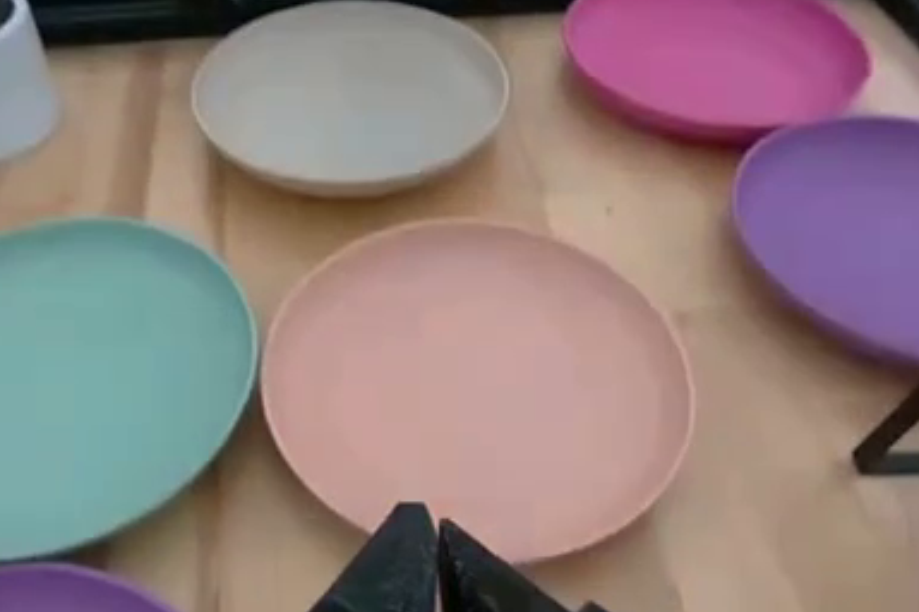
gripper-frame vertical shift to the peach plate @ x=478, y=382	6.9 centimetres down
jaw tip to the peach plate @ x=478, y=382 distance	27.6 centimetres
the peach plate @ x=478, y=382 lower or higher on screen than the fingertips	higher
